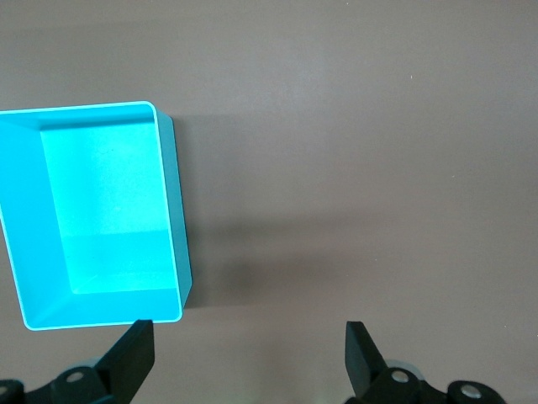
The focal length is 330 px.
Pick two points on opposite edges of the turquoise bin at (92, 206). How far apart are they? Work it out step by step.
Actual span ≈ 32.2 cm
Opposite edges: (85, 106), (101, 324)
Apparent span = √((101 - 85)² + (324 - 106)²) = 219 px
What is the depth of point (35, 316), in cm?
50.0
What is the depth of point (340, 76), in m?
0.514
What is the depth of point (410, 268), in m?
0.577
